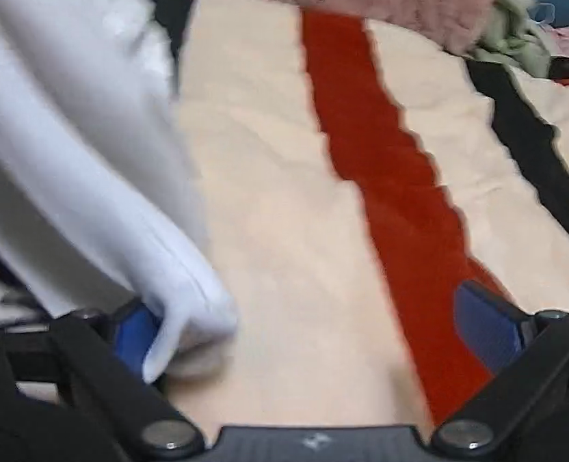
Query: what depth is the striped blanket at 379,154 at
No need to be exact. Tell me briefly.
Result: It's 0.37 m away.
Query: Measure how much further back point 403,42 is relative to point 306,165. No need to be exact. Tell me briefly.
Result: Looks like 0.25 m.
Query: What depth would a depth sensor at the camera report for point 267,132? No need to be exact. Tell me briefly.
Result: Roughly 0.33 m from the viewpoint.
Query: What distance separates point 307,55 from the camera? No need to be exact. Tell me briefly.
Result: It's about 0.47 m away.
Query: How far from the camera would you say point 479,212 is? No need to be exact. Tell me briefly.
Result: Somewhere near 0.35 m.
